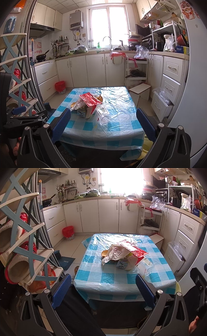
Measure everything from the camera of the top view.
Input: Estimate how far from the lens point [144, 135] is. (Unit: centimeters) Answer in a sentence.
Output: The z-distance from the camera to point [144, 135] is 26 cm.
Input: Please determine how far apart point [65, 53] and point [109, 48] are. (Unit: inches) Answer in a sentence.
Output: Measured in 3D, the distance from point [65, 53] to point [109, 48] is 45 in.
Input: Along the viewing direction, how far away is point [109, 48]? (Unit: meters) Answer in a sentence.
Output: Point [109, 48] has a depth from the camera of 1.79 m.
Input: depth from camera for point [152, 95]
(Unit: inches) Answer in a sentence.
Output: In this image, the depth of point [152, 95] is roughly 41 in.
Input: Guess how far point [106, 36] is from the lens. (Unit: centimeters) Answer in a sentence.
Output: From where the picture was taken, point [106, 36] is about 172 cm away.
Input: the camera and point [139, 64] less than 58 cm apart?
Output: Nope
